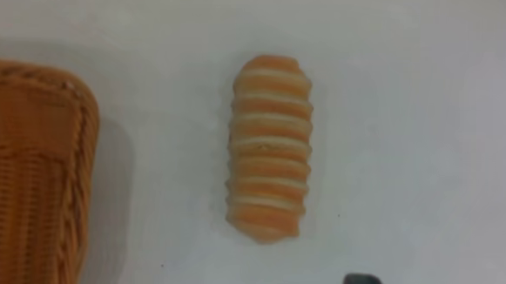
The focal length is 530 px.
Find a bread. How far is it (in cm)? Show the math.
Location: (269, 148)
Edge pixels: (266, 242), (274, 55)
Size in the image = √((274 − 266)² + (242 − 55)²) = 187 px
True size ≈ 14.8 cm
Depth = focal length × true size / size in the image = 530 × 14.8 / 187 = 41.9 cm
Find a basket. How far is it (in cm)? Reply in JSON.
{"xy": [28, 118], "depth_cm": 38.1}
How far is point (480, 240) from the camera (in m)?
0.416
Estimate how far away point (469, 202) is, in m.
0.423
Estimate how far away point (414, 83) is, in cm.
45.1
